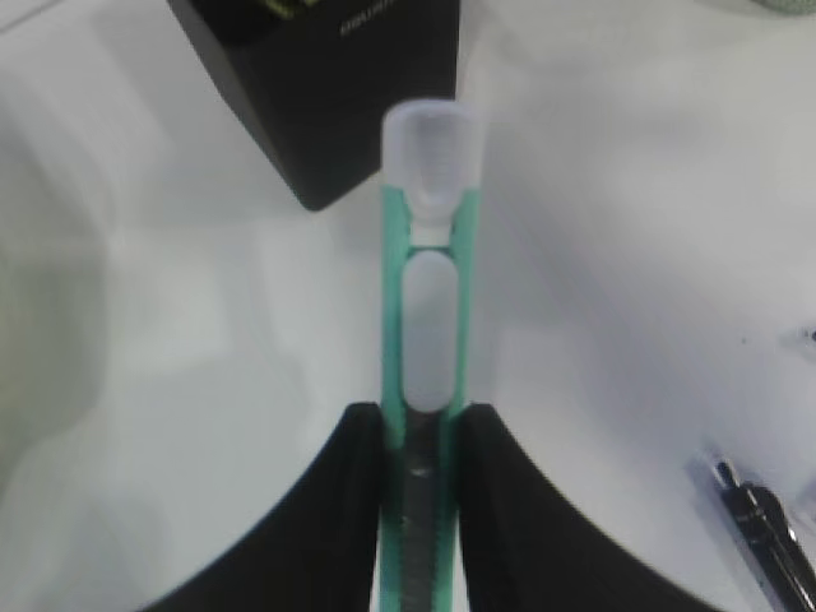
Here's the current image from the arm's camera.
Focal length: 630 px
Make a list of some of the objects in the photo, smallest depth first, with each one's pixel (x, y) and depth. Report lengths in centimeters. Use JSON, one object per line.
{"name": "black box", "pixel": [315, 88], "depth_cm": 18.6}
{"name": "black pen", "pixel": [759, 517], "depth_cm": 20.8}

